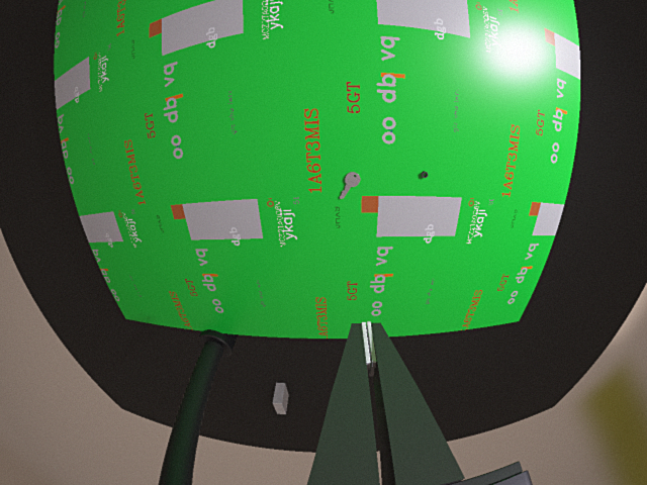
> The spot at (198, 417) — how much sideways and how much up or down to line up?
Correction is 0.258 m to the left and 0.337 m down.
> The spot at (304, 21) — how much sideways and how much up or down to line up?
Correction is 0.059 m to the left and 0.268 m up.
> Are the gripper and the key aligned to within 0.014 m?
Nope
